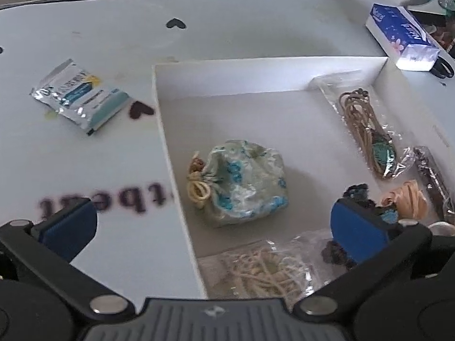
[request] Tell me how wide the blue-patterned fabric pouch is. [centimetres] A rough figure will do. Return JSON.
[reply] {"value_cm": 8}
